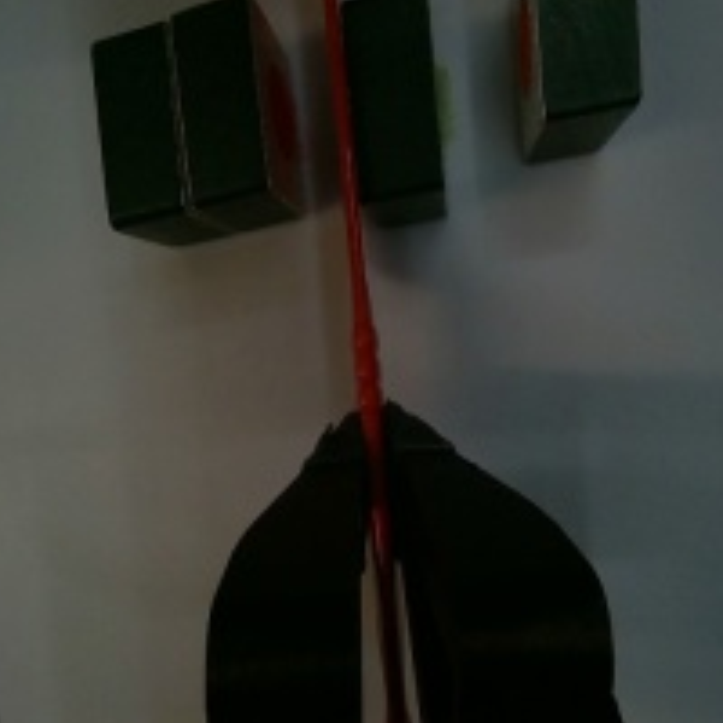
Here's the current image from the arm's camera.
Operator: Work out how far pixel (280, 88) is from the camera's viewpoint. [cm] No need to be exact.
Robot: It's roughly 15 cm from the lens.
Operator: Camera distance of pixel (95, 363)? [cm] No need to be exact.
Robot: Roughly 19 cm from the viewpoint.
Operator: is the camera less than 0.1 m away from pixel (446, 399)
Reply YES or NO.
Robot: NO
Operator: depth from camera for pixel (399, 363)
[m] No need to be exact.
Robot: Pixel (399, 363) sits about 0.17 m away.
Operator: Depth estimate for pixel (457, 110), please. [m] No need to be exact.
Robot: About 0.17 m from the camera.
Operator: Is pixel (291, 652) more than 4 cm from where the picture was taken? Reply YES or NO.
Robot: YES
